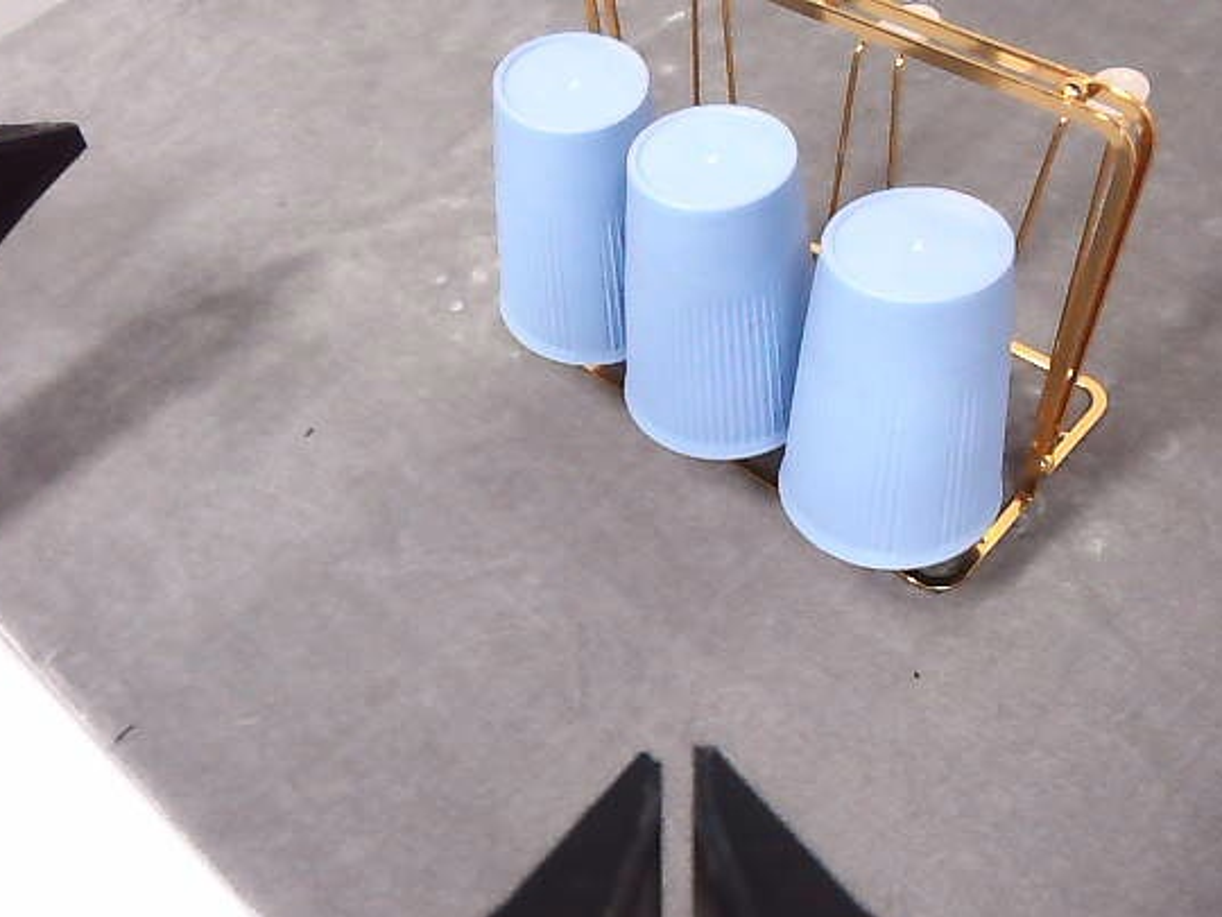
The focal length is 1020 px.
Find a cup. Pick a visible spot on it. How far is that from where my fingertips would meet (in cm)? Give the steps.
Where the fingertips would meet: pixel (680, 785), depth ≈ 12.3 cm
Cup: pixel (904, 390), depth ≈ 30.1 cm
Ahead = object depth − fingertip depth = 30.1 − 12.3 = 17.8 cm
Right of the fingertips ≈ 6.7 cm
Down from the fingertips ≈ -7.4 cm
Distance = √(ahead² + right² + down²) = √(17.8² + 6.7² + (-7.4)²) = 20.4 cm
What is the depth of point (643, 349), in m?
0.365
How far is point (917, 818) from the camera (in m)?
0.354
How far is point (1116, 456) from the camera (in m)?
0.426
